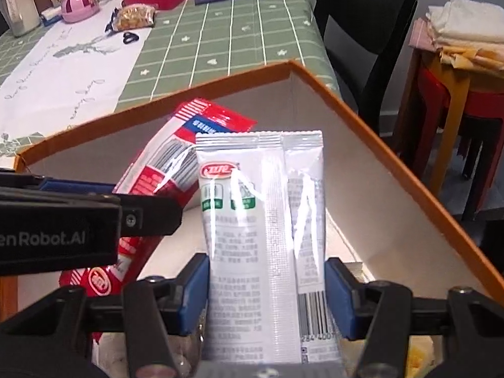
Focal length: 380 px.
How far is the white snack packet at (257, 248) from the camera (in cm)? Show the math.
True size ≈ 3.3 cm
Edges: (207, 250), (292, 247)
Apparent size = √((292 - 207)² + (250 - 247)²) = 85 px
Distance = focal length × true size / apparent size = 380 × 3.3 / 85 = 14.8 cm
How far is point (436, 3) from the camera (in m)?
0.990
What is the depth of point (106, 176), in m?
0.265
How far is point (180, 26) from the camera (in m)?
0.619
